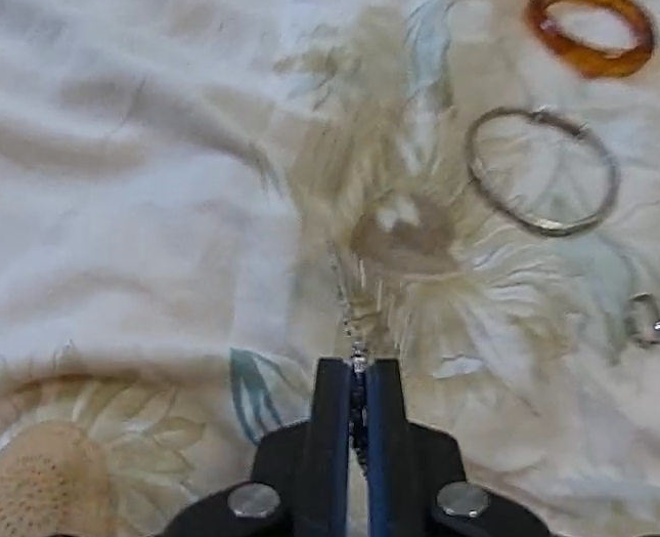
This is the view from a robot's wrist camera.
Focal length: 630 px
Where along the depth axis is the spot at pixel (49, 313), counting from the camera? It's about 6.7 inches away.
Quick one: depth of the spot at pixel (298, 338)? Looks like 6.9 inches.
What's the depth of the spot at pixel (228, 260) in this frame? About 7.2 inches.
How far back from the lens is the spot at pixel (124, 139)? Somewhere near 8.2 inches.
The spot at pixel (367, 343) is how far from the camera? The depth is 7.9 inches.
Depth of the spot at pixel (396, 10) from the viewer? It's about 10.7 inches away.
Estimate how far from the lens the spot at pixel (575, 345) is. Roughly 8.3 inches.
